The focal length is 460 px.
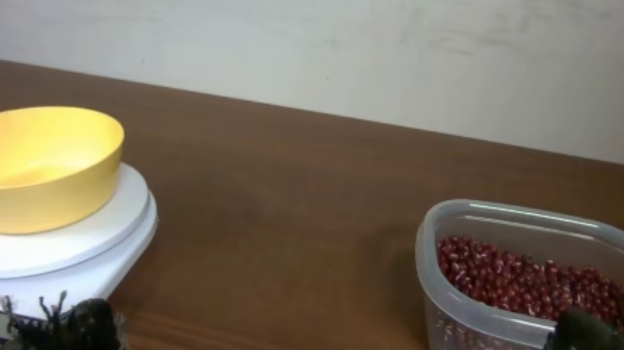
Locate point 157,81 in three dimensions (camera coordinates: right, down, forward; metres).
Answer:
(-0.221, -0.135, 0.664)

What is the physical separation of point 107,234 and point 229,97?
0.365m

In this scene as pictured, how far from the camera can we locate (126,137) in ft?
1.720

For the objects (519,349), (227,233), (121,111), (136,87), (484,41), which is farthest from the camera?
(136,87)

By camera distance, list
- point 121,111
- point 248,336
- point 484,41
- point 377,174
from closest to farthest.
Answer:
point 248,336 → point 377,174 → point 484,41 → point 121,111

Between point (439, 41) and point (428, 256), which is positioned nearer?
point (428, 256)

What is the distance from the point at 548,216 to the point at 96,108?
0.525 m

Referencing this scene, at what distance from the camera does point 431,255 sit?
280mm

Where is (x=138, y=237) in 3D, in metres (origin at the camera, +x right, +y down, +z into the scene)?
(-0.128, 0.046, 0.345)

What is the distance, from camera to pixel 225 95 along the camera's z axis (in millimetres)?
654

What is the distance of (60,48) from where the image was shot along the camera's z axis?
2.190ft

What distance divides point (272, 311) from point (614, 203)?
1.348 ft

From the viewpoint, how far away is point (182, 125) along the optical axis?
565 millimetres

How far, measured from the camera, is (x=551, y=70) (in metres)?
0.548

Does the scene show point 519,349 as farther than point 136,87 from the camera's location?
No

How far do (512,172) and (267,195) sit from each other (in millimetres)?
300

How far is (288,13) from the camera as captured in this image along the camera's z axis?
0.579 m

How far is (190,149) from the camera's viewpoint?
514mm

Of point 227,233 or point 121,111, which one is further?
point 121,111

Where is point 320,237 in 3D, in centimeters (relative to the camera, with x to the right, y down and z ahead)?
(0.8, 5.4, 40.1)

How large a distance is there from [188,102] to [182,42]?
8.4cm

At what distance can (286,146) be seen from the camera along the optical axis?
0.542m

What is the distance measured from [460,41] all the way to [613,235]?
0.323m
